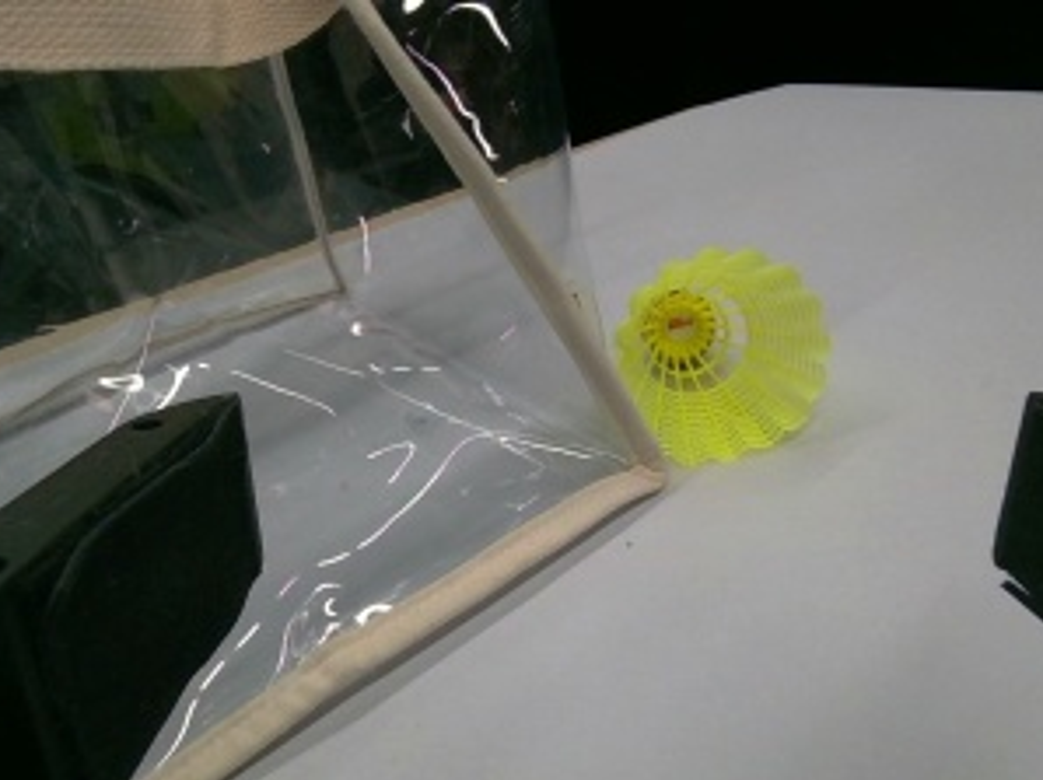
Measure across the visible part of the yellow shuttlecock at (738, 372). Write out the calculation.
True size: about 6.3 cm
Edge pixels: (683, 261), (773, 443)
Apparent size = sqrt((773 - 683)^2 + (443 - 261)^2) = 203 px
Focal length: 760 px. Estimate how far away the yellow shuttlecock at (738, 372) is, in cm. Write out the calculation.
Distance from the camera = focal length * true size / apparent size = 760 * 6.3 / 203 = 23.6 cm
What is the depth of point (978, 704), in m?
0.151
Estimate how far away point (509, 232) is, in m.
0.206
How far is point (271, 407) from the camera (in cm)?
29.6
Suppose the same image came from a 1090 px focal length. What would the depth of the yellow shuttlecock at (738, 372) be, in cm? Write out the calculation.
Distance from the camera = focal length * true size / apparent size = 1090 * 6.3 / 203 = 33.8 cm
